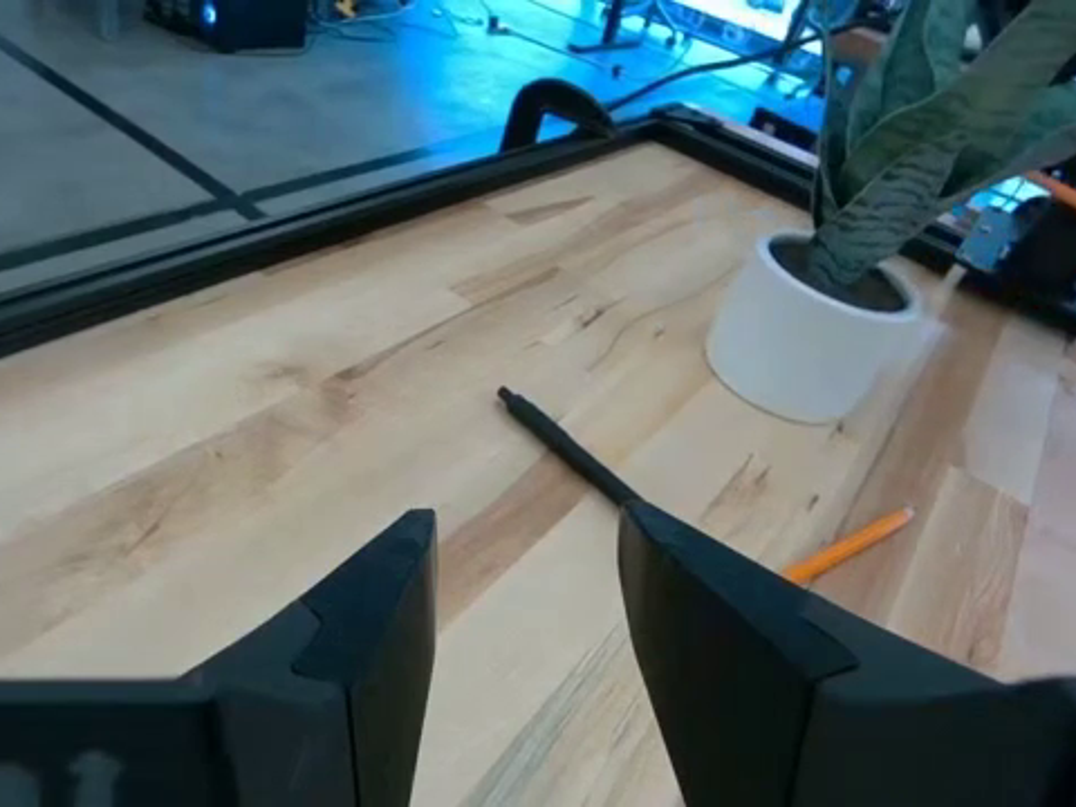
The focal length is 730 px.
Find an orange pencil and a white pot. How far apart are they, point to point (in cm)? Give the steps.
Orange pencil: pixel (841, 550), depth: about 33.7 cm
White pot: pixel (801, 348), depth: about 39.3 cm
Difference in the image plane: about 9.9 cm
Depth difference = 39.3 - 33.7 = 5.6 cm
Distance = sqrt(difference in the image plane^2 + depth difference^2) = sqrt(9.9^2 + 5.6^2) = 11.4 cm
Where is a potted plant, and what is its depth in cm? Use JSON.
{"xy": [947, 124], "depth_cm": 32.5}
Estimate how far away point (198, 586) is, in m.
0.262
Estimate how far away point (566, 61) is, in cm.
431.2
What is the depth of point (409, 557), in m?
0.086
